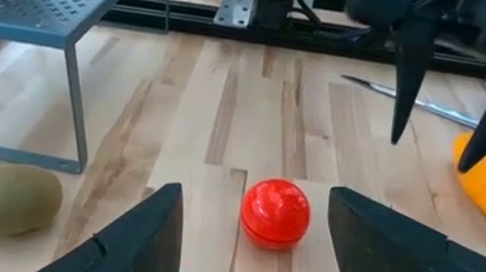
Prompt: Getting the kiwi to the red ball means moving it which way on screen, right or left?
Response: right

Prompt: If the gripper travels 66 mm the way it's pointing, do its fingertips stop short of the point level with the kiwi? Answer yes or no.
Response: yes

